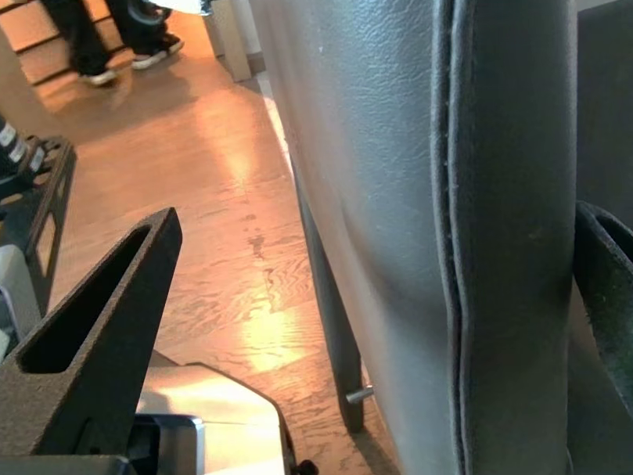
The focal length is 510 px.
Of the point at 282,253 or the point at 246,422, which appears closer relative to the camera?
the point at 246,422

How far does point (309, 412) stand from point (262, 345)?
0.574ft

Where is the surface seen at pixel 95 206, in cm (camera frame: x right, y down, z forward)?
(-64.4, -8.9, 149.8)

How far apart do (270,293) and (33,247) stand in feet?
1.973

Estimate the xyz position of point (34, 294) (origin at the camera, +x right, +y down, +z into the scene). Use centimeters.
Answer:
(-25.8, 5.2, 47.0)

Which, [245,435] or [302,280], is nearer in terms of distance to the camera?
[245,435]

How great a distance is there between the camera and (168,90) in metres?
2.005

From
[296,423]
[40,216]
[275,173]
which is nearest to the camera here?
[40,216]

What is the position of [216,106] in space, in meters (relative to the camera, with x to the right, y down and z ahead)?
(-0.348, -0.458, 1.786)

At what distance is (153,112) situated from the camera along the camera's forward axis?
1.885m

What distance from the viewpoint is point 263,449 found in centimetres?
55.9

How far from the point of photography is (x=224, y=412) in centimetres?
59.9

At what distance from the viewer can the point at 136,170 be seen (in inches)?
62.40

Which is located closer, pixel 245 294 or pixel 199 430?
pixel 199 430

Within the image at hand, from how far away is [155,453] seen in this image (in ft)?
1.942

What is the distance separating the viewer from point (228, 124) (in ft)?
5.442

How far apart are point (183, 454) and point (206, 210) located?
2.694ft

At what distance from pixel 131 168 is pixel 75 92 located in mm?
919

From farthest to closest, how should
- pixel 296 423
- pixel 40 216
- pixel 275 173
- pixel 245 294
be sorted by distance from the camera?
pixel 275 173 > pixel 245 294 > pixel 296 423 > pixel 40 216

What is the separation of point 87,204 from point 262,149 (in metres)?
0.544

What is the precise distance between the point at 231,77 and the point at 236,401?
1.581 meters

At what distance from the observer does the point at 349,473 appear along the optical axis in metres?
0.755

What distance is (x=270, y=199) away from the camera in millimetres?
1299
